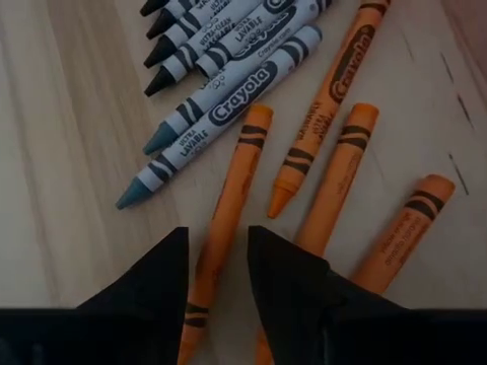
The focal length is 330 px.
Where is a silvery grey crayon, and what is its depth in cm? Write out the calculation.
Pixel: (278, 66)
Edges: (118, 208), (319, 29)
Size in the image = sqrt((319 - 118)**2 + (208 - 29)**2) = 269 px
Real size ~ 8.8 cm
Distance from the camera = focal length * real size / size in the image = 330 * 8.8 / 269 = 10.8 cm
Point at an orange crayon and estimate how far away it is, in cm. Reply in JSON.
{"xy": [395, 244], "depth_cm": 9.6}
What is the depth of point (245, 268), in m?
0.10
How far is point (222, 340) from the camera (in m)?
0.10
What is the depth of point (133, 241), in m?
0.11
